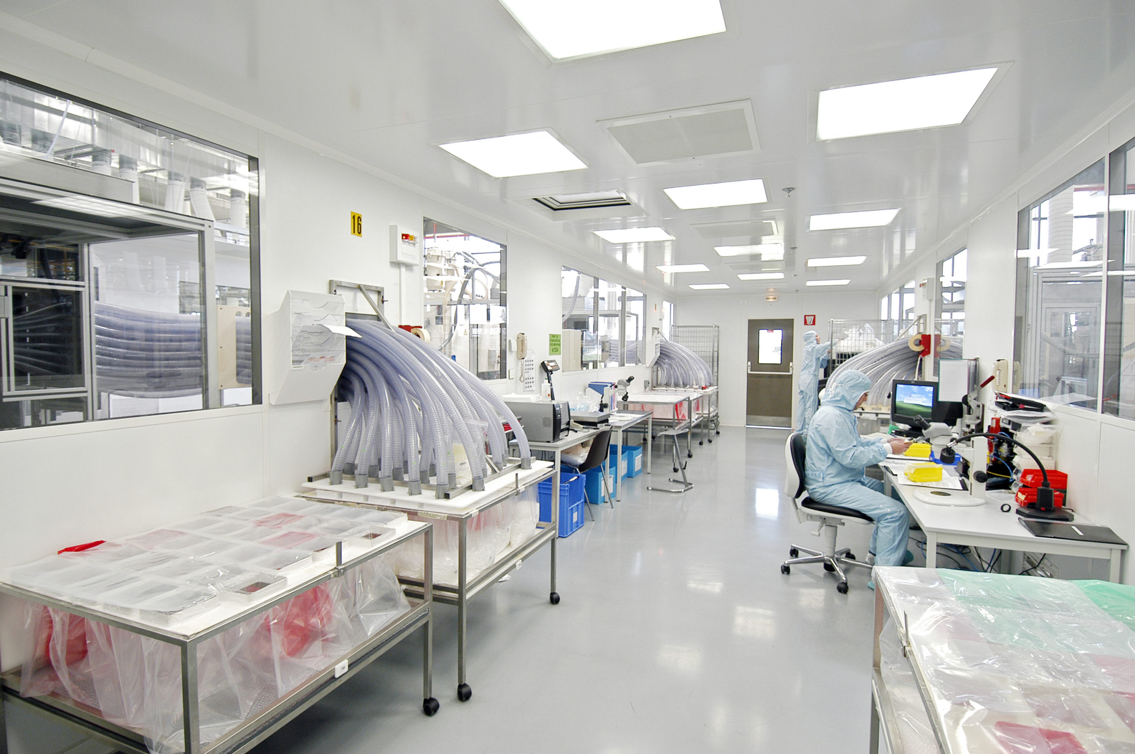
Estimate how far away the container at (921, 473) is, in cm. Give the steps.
Endpoints: (904, 473), (942, 471)
Actual size ≈ 22.8 cm
Size in pixels = √((942 − 904)² + (473 − 471)²) = 38 px
Focal length ≈ 570 px
Distance from the camera = focal length × actual size ÷ size in pixels = 570 × 22.8 ÷ 38 = 342.0 cm
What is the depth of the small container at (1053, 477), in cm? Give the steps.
Endpoints: (1019, 477), (1067, 481)
Actual size ≈ 22.9 cm
Size in pixels = √((1067 − 1019)² + (481 − 477)²) = 48 px
Distance from the camera = focal length × actual size ÷ size in pixels = 570 × 22.9 ÷ 48 = 271.9 cm
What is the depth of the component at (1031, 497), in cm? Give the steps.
Endpoints: (1014, 496), (1064, 497)
Actual size ≈ 23.8 cm
Size in pixels = √((1064 − 1014)² + (497 − 496)²) = 50 px
Distance from the camera = focal length × actual size ÷ size in pixels = 570 × 23.8 ÷ 50 = 271.3 cm
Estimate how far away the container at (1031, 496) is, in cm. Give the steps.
Endpoints: (1014, 496), (1064, 497)
Actual size ≈ 23.8 cm
Size in pixels = √((1064 − 1014)² + (497 − 496)²) = 50 px
Distance from the camera = focal length × actual size ÷ size in pixels = 570 × 23.8 ÷ 50 = 271.3 cm
